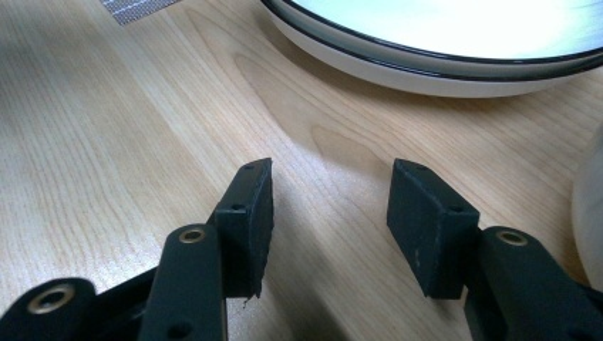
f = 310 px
the white plate at (441,43) depth value - 140 millimeters
depth at point (306,97) - 139 millimeters
relative depth point (196,88) wrt point (192,191) - 27 millimeters
point (31,122) z distance from camera - 133 millimeters
the bare counter at (107,128) distance from viewpoint - 131 millimeters
